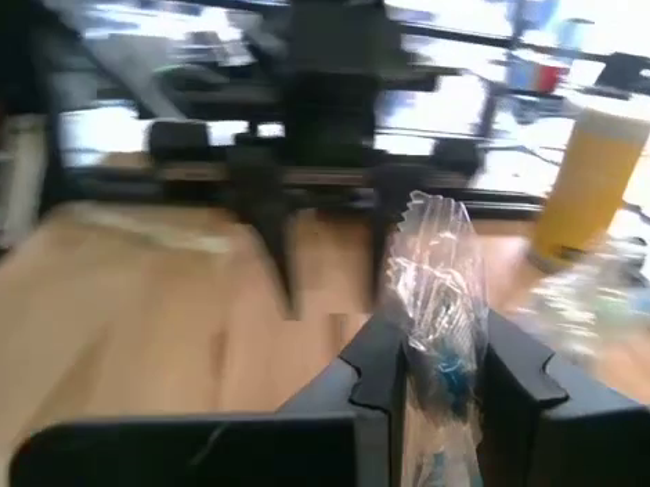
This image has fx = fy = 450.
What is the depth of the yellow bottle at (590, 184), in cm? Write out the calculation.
True span ≈ 7.5 cm
Edges: (559, 174), (622, 194)
Span in pixels = √((622 − 559)² + (194 − 174)²) = 66 px
Distance = focal length × true span ÷ span in pixels = 450 × 7.5 ÷ 66 = 51.1 cm
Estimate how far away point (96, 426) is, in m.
0.034
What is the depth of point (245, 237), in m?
0.545
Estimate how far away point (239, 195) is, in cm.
23.3
